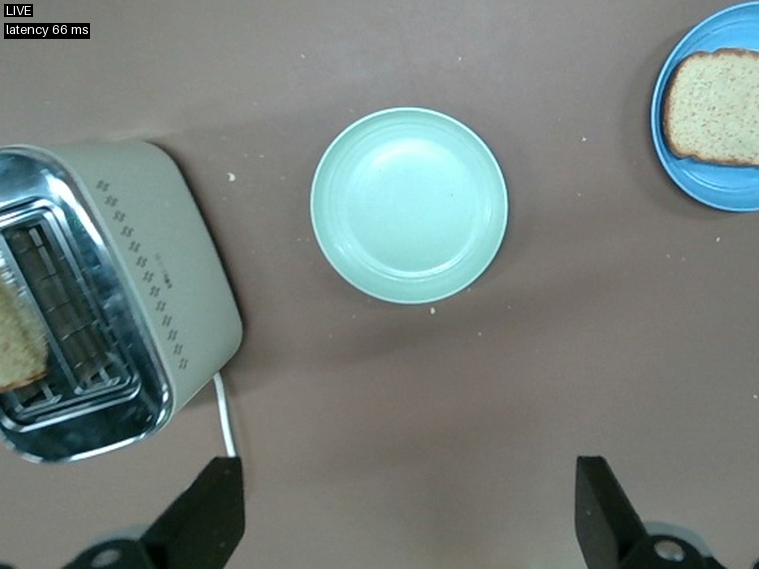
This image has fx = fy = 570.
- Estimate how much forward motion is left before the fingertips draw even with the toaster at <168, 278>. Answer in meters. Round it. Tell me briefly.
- Around 0.32 meters forward.
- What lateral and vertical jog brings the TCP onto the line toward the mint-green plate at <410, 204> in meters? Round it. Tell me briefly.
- About 0.03 meters left and 0.08 meters up.
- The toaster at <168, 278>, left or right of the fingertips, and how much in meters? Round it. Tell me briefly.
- Around 0.23 meters left.
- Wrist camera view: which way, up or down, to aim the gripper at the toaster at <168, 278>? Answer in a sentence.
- It's up.
